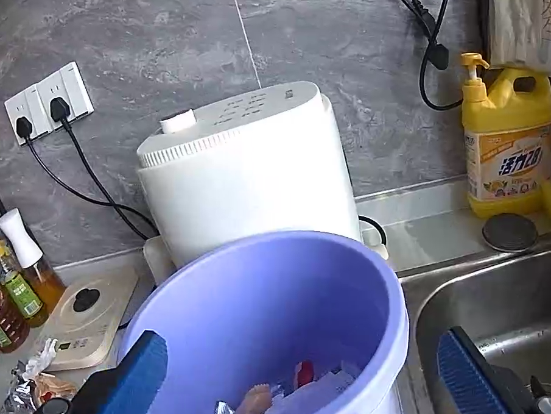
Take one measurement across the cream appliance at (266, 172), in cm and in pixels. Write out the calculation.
Actual size ≈ 18.5 cm
Opposite edges: (145, 197), (343, 157)
Size in pixels = sqrt((343 - 145)^2 + (197 - 157)^2) = 202 px
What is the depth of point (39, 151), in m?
0.514
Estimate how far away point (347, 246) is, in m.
0.268
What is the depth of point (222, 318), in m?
0.314
